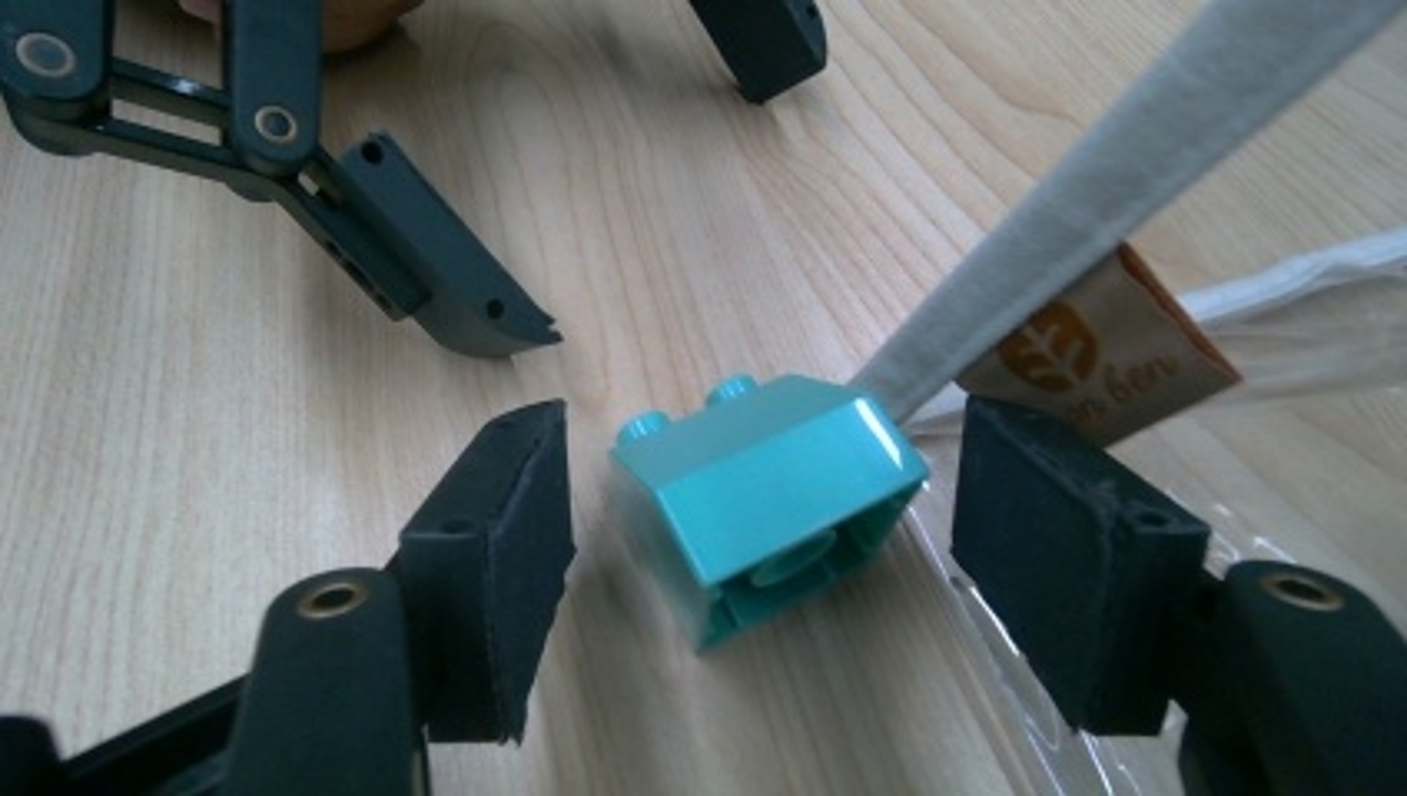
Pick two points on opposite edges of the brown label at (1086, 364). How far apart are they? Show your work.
Actual span ≈ 1.7 cm
Edge pixels: (1043, 310), (1139, 429)
Span in the image = √((1139 - 1043)² + (429 - 310)²) = 153 px
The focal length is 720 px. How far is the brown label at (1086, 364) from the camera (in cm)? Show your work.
Distance = focal length · actual span / span in the image = 720 · 1.7 / 153 = 8.0 cm
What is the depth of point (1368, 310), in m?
0.143
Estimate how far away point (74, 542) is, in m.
0.111
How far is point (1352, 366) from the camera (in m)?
0.135
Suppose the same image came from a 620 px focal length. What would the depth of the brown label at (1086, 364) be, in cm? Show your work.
Distance = focal length · actual span / span in the image = 620 · 1.7 / 153 = 6.9 cm
